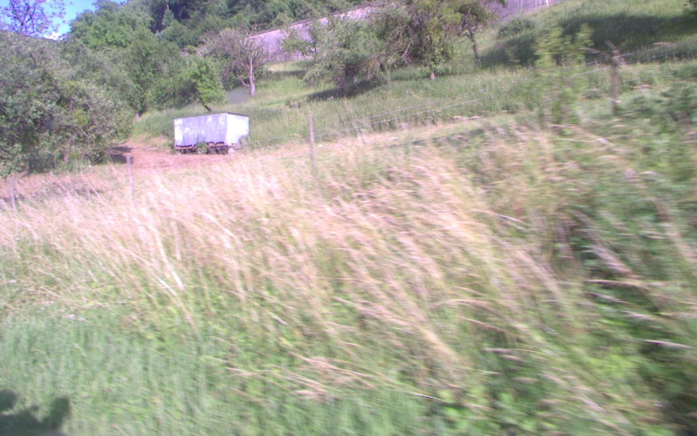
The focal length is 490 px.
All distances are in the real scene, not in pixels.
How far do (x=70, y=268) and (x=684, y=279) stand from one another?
254 inches

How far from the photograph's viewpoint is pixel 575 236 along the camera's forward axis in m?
3.99

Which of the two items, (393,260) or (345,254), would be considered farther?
(345,254)

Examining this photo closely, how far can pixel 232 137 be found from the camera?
31389 mm

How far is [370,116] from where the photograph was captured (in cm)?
2946

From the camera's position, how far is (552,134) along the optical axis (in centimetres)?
565

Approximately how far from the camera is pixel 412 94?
99.4 ft

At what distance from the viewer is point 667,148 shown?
14.1 feet

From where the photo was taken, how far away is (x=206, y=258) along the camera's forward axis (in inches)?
199

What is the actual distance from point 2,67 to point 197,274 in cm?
1174

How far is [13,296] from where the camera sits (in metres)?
6.08

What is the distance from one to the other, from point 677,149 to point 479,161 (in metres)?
2.00

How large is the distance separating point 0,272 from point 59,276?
2.49 ft

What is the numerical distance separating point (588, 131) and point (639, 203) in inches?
86.8

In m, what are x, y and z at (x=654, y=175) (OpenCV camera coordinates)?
(2.33, -0.31, 3.70)

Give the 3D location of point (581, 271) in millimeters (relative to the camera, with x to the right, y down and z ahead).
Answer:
(1808, 394, 3801)

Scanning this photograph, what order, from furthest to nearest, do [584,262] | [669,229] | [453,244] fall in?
[453,244] → [584,262] → [669,229]

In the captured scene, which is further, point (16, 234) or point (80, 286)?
point (16, 234)

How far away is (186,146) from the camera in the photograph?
3332 cm

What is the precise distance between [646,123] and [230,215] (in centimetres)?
479

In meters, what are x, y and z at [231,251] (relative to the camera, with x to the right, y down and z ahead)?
(-1.15, 0.32, 4.89)

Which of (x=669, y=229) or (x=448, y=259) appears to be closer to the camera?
(x=669, y=229)

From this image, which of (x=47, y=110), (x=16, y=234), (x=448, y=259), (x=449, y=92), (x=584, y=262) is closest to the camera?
(x=584, y=262)
